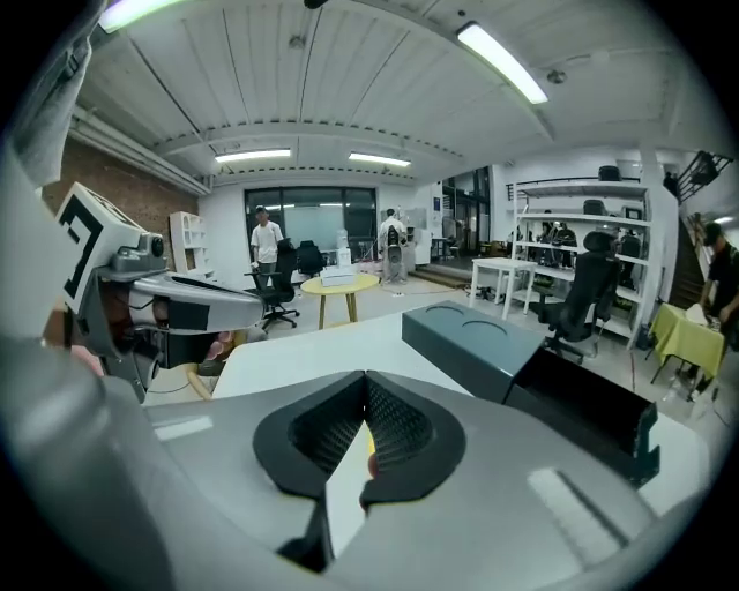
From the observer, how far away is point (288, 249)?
2.24 m

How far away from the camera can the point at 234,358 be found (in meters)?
0.33

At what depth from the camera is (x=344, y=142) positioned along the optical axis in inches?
107.40

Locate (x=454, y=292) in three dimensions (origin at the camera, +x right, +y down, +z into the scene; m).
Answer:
(1.704, 0.073, 3.221)

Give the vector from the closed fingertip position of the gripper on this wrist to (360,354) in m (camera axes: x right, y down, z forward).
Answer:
(-0.008, 0.087, 0.249)

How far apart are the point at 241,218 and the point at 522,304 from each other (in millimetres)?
6278

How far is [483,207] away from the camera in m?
5.57

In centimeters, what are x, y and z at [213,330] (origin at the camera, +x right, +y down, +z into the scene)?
(-11.8, 3.2, 10.5)

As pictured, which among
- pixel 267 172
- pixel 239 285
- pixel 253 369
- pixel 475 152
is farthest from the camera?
pixel 239 285

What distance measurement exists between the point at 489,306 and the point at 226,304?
314.0 centimetres

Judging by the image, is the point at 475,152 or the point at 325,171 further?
the point at 325,171

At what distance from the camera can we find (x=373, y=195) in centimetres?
491.1

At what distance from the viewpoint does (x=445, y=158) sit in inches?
116.84

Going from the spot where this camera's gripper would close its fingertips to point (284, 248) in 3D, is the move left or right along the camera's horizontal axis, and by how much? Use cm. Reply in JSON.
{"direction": "left", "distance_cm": 114.7}

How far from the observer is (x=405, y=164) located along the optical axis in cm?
301.8

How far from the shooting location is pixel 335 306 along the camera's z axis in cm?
286.8

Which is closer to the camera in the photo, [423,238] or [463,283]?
[463,283]

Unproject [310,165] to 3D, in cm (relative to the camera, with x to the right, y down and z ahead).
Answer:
(-140.3, -299.8, 360.4)

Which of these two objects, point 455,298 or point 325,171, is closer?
point 455,298

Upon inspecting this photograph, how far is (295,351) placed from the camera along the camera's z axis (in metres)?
0.37

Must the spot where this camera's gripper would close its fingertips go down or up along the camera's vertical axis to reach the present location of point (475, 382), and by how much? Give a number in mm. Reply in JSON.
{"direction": "down", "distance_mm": 88}

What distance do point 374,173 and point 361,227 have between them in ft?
5.32

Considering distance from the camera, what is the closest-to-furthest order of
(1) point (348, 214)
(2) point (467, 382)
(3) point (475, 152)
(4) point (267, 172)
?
(2) point (467, 382) < (3) point (475, 152) < (4) point (267, 172) < (1) point (348, 214)

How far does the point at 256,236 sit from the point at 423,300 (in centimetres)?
304.9

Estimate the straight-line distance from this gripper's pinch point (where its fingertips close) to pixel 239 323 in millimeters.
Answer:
103

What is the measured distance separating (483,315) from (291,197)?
5.13 meters

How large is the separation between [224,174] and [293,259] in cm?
345.4
